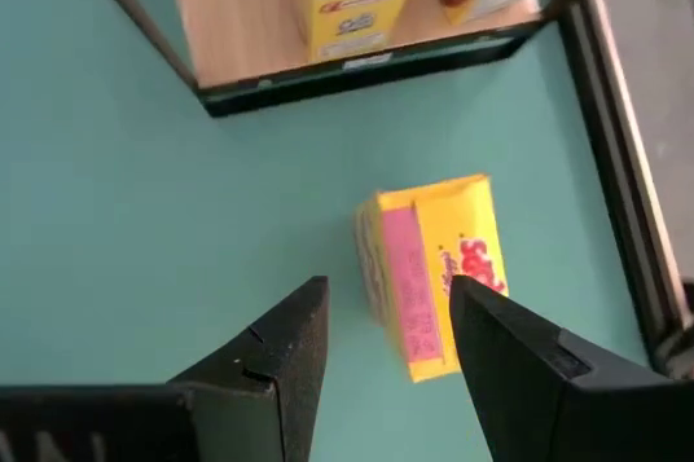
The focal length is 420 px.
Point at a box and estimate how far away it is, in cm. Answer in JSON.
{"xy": [424, 227], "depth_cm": 15.0}
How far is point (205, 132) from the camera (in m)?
0.261
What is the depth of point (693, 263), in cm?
119.4
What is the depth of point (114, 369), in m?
0.249
